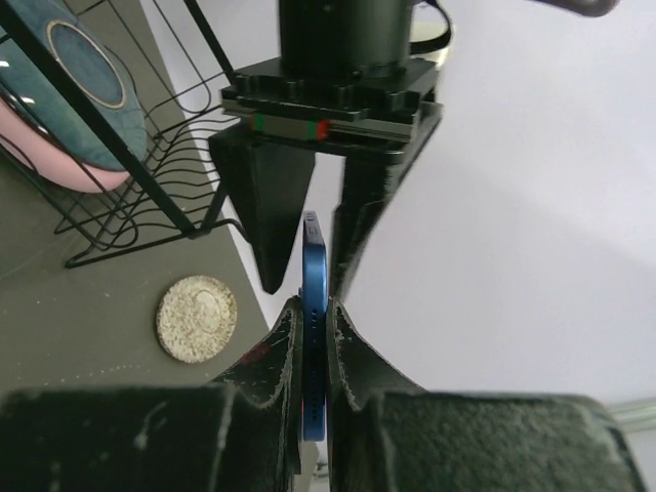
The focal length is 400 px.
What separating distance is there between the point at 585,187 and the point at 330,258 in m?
0.616

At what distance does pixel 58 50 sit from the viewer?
37.8 centimetres

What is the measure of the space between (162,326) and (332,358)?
1.466 ft

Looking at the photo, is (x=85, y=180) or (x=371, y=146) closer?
(x=371, y=146)

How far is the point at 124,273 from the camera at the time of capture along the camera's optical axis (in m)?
0.462

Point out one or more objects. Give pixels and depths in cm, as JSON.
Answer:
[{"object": "blue phone", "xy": [314, 272], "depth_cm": 12.5}]

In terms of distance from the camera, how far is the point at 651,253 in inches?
25.03

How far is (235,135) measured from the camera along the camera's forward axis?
16.7cm

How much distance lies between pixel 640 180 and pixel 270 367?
0.738 metres

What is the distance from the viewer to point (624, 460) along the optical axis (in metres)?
0.032

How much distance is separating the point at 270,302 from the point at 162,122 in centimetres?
36.8

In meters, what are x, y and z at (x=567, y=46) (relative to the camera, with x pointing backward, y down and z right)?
(-0.589, -0.301, 0.355)

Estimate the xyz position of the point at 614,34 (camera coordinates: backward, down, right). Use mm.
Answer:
(-576, -312, 416)

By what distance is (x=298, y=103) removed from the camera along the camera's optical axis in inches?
5.84

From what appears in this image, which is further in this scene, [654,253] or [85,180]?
[654,253]

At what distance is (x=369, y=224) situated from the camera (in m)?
0.160

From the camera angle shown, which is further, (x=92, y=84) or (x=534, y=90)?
(x=534, y=90)

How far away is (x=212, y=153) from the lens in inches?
6.66
